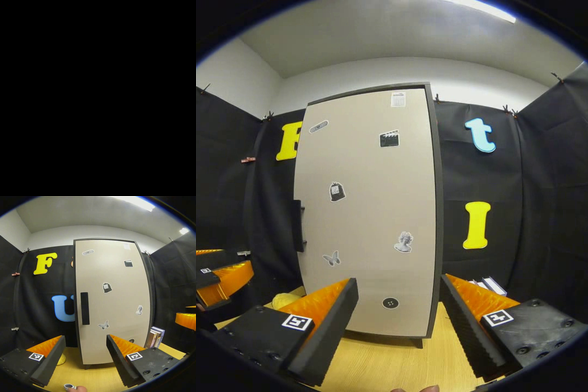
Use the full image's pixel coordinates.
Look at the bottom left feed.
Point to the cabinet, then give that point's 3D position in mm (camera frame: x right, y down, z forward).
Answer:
[113, 302], at (65, 40, 360)

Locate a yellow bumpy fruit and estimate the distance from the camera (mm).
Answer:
(61,359), 384 mm

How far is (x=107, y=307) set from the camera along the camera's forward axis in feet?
1.171

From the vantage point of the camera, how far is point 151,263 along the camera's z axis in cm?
104.8

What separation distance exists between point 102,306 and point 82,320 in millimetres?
113

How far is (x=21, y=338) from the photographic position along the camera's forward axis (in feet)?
1.719

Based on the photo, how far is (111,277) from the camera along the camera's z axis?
14.68 inches

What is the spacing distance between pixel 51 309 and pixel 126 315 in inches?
26.06

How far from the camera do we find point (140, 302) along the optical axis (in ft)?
1.193

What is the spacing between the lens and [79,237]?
37.90 inches

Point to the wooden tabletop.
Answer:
[91,378]

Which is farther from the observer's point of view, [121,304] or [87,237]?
[87,237]

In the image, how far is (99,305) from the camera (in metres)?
0.357

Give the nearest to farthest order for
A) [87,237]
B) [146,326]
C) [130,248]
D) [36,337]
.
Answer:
[146,326] → [130,248] → [36,337] → [87,237]

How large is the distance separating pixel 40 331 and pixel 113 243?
103.9cm

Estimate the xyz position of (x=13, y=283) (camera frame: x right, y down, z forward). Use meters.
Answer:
(-0.888, -0.140, 0.591)

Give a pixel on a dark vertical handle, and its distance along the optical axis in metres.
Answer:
(84,308), 0.351 metres

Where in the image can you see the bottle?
[68,386]

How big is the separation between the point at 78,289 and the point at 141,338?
16.26 inches

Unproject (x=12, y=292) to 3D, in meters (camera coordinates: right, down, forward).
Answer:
(-0.874, -0.029, 0.580)

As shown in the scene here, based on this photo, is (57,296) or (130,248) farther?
(57,296)

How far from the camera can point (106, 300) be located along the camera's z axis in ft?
1.182
